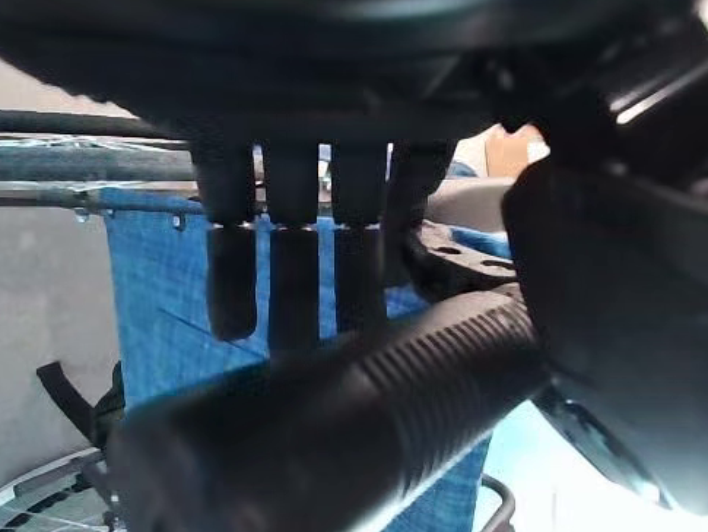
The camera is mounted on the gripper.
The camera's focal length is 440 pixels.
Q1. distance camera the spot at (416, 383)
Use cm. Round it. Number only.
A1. 7

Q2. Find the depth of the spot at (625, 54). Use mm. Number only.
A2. 54

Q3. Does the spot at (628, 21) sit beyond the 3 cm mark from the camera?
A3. yep

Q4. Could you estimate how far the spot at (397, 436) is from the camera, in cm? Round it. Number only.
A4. 6

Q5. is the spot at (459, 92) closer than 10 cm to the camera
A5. yep

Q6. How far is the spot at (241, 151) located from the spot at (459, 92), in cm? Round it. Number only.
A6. 6

